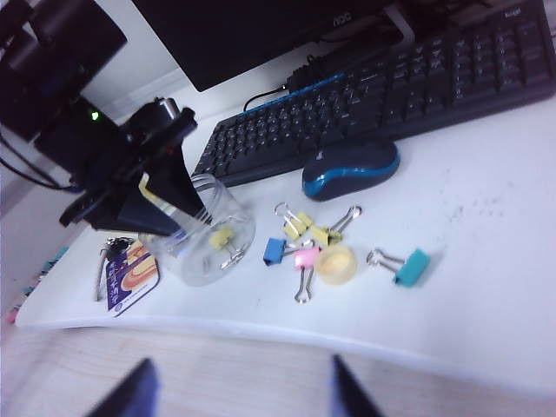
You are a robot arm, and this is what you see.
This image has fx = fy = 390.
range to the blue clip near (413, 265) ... 27 centimeters
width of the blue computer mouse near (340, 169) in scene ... 4 centimeters
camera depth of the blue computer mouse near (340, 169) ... 36 centimeters
